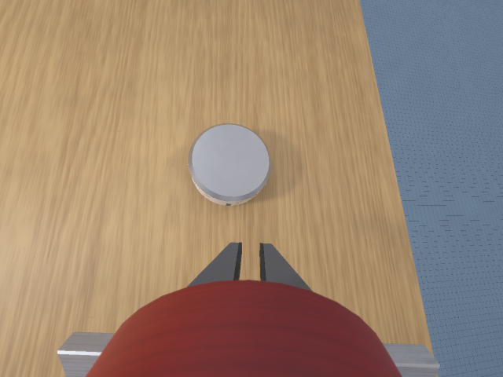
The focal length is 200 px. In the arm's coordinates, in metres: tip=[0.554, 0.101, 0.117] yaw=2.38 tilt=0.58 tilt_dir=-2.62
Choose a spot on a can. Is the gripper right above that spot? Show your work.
Can: at (229, 163)
Going straight down, the gripper lands at: (234, 243)
Offset right in the image ≈ -0.012 m
Offset up in the image ≈ 0.077 m
Image right, in the arm's axes = (cos(yaw), sin(yaw)) = (cos(2.38), sin(2.38)) = (-0.724, 0.690)
Image up, in the arm's axes = (-sin(yaw), cos(yaw)) = (-0.690, -0.724)
Move = offset right × image right + offset up × image up = -0.012 × (-0.724, 0.690) + 0.077 × (-0.690, -0.724) = (-0.044, -0.064) m
Target = tip + move = (0.554, 0.101) + (-0.044, -0.064) = (0.510, 0.037) m
Distance to move = √((-0.044)² + (-0.064)²) = 0.078 m
Lined up (within 0.02 m)? 0.078 ≥ 0.02, so no
